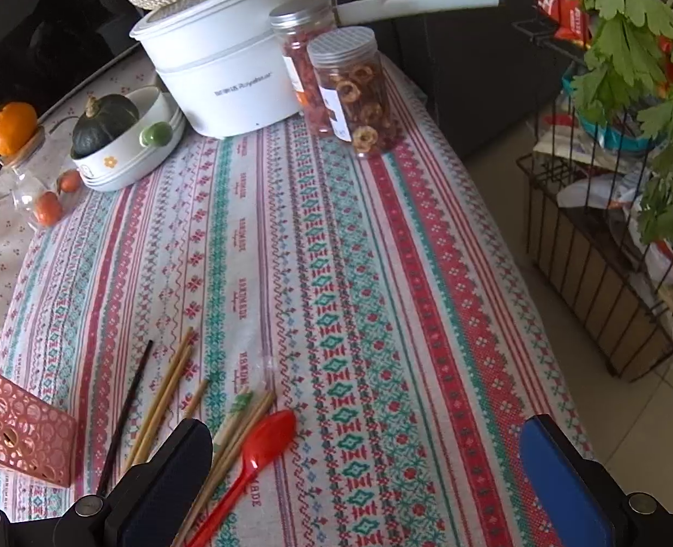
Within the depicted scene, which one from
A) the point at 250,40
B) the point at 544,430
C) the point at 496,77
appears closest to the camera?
the point at 544,430

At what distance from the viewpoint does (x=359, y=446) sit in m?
0.227

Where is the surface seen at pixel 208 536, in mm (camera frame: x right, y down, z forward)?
(-87, 168, 213)

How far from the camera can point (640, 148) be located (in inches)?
10.83

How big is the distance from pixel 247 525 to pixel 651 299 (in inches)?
16.40

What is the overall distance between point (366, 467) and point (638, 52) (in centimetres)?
25.7

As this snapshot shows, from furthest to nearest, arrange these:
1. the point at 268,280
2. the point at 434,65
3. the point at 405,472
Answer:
1. the point at 434,65
2. the point at 268,280
3. the point at 405,472

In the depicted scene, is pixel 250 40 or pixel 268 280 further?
pixel 250 40

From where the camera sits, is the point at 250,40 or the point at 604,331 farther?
the point at 604,331

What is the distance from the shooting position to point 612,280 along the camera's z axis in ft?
1.213

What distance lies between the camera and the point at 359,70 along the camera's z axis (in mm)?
312

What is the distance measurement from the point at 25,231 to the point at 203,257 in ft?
1.830

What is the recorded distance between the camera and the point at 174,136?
1.583 feet

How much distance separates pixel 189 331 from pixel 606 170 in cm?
41.9

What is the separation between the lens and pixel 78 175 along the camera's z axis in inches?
21.26

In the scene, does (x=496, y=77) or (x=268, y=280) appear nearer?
(x=268, y=280)

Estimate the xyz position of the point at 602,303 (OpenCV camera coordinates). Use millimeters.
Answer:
(319, 31, 409)

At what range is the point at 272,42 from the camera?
0.369 meters

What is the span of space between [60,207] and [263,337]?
45.1 centimetres

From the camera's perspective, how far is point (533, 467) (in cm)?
9.2

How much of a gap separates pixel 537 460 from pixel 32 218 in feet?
2.752

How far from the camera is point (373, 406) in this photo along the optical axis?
240 mm

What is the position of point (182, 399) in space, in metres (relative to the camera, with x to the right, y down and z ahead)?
(-0.120, 0.094, 0.283)
